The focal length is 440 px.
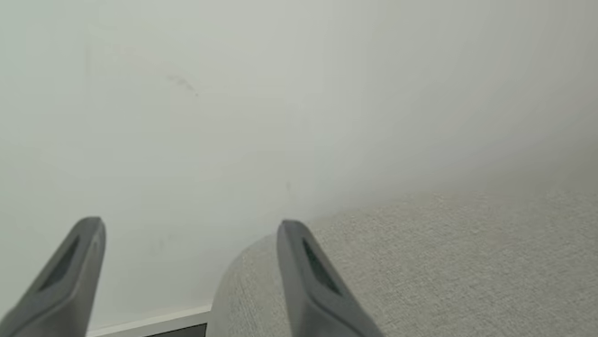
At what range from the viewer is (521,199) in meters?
0.371

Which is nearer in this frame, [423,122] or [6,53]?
[6,53]

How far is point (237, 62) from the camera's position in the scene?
21.77 inches

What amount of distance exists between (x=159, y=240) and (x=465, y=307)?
0.441 m

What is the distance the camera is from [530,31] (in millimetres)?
683

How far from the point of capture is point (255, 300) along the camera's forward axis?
1.059 ft

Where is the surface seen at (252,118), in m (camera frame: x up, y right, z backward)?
(0.066, -0.063, -0.587)

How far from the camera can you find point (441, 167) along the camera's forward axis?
0.723 meters

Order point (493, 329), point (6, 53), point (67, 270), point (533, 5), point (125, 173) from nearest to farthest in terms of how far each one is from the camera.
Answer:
point (67, 270)
point (493, 329)
point (6, 53)
point (125, 173)
point (533, 5)

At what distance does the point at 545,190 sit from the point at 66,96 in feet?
1.600

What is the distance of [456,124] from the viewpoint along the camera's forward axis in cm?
70.2

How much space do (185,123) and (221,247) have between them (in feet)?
0.652

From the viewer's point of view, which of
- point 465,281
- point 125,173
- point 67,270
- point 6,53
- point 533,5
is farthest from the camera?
point 533,5

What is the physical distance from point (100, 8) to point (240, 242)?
0.367 meters

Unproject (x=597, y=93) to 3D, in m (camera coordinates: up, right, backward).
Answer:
(0.110, 0.438, -0.765)

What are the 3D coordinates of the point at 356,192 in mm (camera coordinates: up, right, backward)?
(-36, 80, -688)

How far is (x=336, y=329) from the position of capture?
0.079m

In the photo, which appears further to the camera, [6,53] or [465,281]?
[6,53]

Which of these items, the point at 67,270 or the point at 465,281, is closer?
the point at 67,270

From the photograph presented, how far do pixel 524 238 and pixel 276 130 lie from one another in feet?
1.140

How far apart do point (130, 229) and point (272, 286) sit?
13.10 inches

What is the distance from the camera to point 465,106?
2.278 ft

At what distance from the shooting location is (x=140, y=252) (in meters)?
0.600
